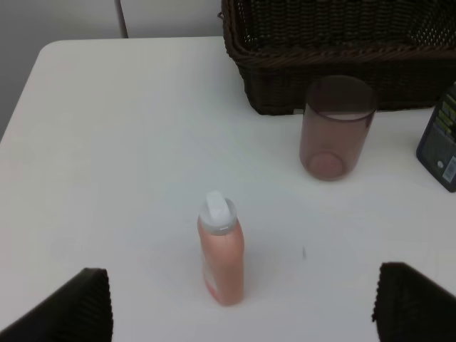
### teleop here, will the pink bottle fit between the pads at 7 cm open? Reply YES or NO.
YES

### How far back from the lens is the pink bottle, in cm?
32.1 cm

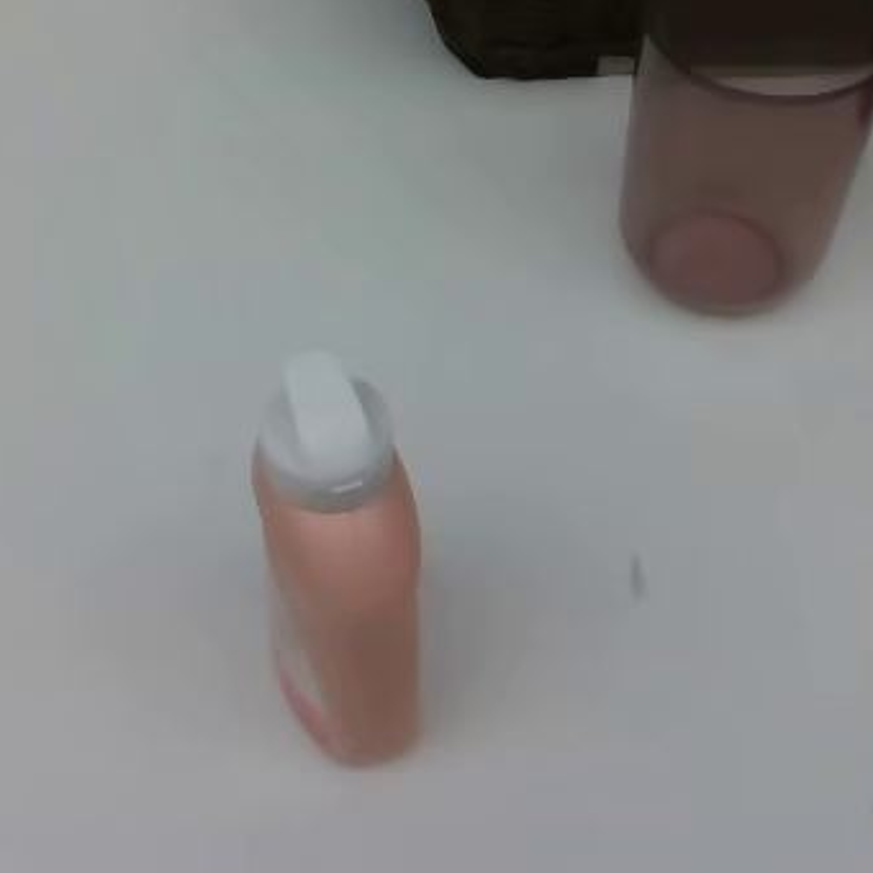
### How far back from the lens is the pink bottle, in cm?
31.9 cm

